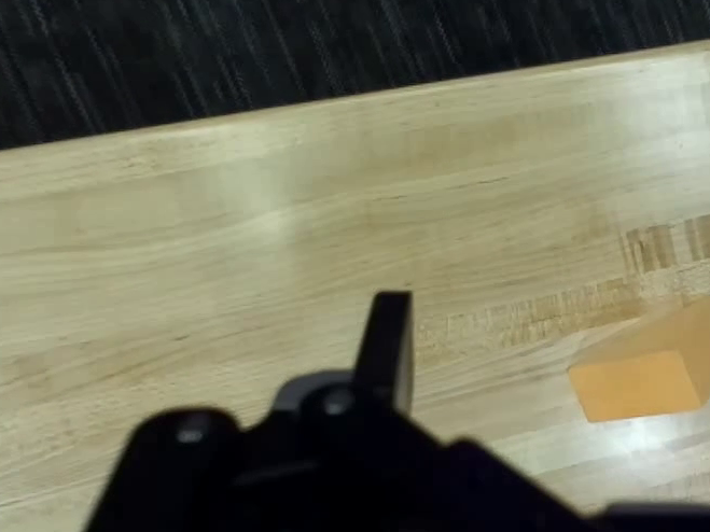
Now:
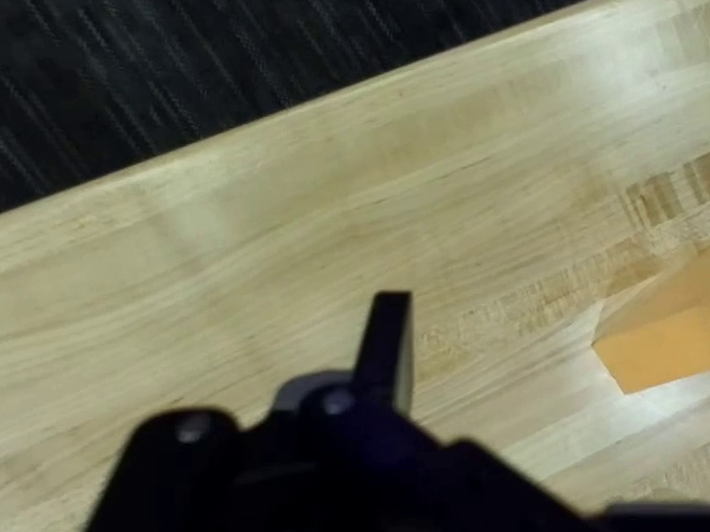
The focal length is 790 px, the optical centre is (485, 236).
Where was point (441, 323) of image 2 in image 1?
[431, 319]
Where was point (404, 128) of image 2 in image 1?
[435, 136]
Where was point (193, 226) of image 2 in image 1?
[228, 185]
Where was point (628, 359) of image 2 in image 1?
[598, 389]
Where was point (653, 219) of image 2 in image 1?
[647, 265]
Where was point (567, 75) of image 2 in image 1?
[592, 118]
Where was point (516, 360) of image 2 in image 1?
[494, 368]
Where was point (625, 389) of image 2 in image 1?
[590, 417]
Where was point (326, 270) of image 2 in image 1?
[338, 249]
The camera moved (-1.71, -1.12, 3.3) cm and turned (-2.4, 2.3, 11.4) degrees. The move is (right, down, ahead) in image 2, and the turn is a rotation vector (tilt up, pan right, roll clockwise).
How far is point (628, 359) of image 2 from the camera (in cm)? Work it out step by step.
Match in image 1: (598, 389)
Lens distortion: small
Without the rotation = (598, 389) rotated by (2.4, -2.3, -11.4) degrees = (590, 333)
Parallax in x = 590 - 628 = -38 px
Pixels from centre = 590 - 485 = 105 px
Depth = (focal length * move right - pixels from centre * move ahead) / parallax = (790 * (-1.71) - 105 * 3.3) / (-38) = (-1350.9 - 346.5) / (-38) = -1697.4 / (-38) = 44.7 cm
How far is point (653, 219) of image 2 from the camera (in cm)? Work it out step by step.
Match in image 1: (647, 265)
Lens distortion: small
Without the rotation = (647, 265) rotated by (2.4, -2.3, -11.4) degrees = (614, 203)
Parallax in x = 614 - 653 = -39 px
Pixels from centre = 614 - 485 = 129 px
Depth = (focal length * move right - pixels from centre * move ahead) / parallax = (790 * (-1.71) - 129 * 3.3) / (-39) = (-1350.9 - 425.7) / (-39) = -1776.6 / (-39) = 45.6 cm
